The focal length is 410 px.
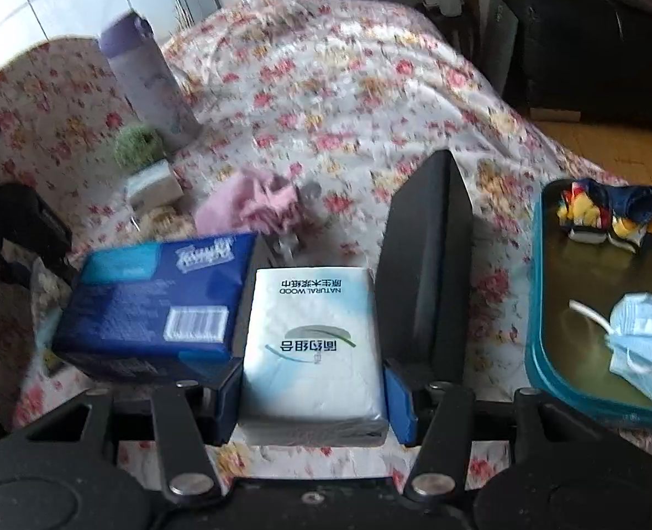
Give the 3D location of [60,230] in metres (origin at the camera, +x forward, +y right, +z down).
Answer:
(0.265, -0.200, -0.026)

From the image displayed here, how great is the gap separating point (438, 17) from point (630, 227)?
3.103 feet

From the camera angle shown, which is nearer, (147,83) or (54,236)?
(54,236)

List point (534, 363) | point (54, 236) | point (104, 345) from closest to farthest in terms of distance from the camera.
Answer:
1. point (534, 363)
2. point (104, 345)
3. point (54, 236)

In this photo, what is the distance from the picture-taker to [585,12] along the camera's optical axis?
27.02 inches

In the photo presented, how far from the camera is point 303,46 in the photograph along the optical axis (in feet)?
1.751

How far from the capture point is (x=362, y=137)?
36.9 cm

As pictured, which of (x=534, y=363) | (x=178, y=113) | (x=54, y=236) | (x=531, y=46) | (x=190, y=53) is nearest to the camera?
(x=534, y=363)

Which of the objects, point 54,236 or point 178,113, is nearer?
point 54,236

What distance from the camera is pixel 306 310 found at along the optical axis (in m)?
0.133

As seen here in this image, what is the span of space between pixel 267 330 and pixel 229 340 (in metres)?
0.098

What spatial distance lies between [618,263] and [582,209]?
0.056 meters

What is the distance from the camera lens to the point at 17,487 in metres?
0.043

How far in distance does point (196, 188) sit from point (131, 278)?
0.570 feet

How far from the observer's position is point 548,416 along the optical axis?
0.077m

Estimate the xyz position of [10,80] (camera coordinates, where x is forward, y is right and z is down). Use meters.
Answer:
(0.360, -0.388, -0.229)

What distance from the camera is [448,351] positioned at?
0.206 meters

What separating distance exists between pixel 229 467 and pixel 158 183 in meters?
0.261

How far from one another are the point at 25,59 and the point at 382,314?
54.1cm

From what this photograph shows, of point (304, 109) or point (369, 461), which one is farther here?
point (304, 109)

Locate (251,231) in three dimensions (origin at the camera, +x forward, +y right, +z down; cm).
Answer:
(27.1, -4.9, -2.2)

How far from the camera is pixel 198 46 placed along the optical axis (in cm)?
61.1

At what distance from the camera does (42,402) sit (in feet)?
0.919
